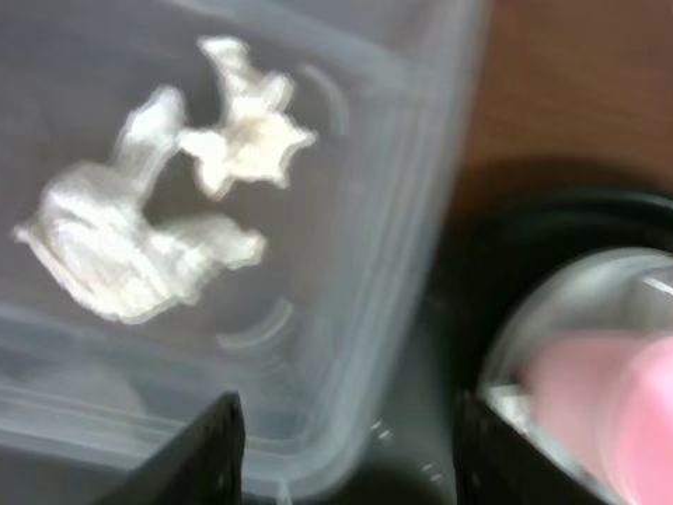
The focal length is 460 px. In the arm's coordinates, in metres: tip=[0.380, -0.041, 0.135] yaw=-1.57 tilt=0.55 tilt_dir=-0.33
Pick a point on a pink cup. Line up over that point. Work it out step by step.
Pink cup: pixel (656, 407)
Going straight down, the gripper lands at: (295, 334)
Gap right in the picture ≈ 0.135 m
Gap up in the picture ≈ -0.020 m
Picture right, in the arm's axes = (cos(yaw), sin(yaw)) = (cos(-1.57), sin(-1.57)) = (0.001, -1.000)
Picture up, in the arm's axes = (-sin(yaw), cos(yaw)) = (1.000, 0.001)
Move = gap right × picture right + gap up × picture up = 0.135 × (0.001, -1.000) + (-0.020) × (1.000, 0.001) = (-0.020, -0.135) m
Goal = tip + move = (0.380, -0.041) + (-0.020, -0.135) = (0.360, -0.176) m
Distance to move = √((-0.020)² + (-0.135)²) = 0.136 m
Lined up to begin with (within 0.02 m)? 0.136 ≥ 0.02, so no
